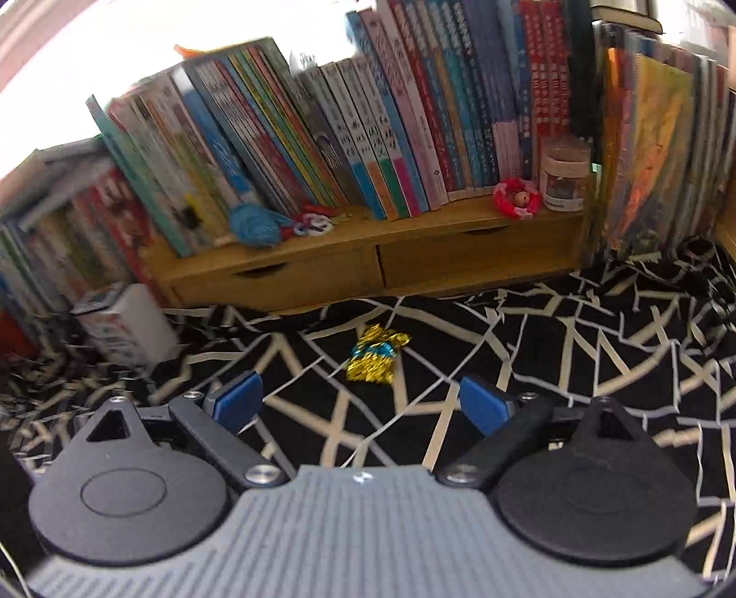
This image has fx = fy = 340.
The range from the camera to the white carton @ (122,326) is 0.329 metres.
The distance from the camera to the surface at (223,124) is 0.314 metres.
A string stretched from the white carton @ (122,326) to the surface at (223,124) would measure 0.256 metres.
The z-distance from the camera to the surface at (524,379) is 0.268 metres.
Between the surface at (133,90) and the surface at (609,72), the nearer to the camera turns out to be the surface at (609,72).
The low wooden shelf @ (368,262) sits 0.354 metres from the camera.
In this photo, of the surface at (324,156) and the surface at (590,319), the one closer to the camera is the surface at (590,319).
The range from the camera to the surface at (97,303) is 0.331 metres.
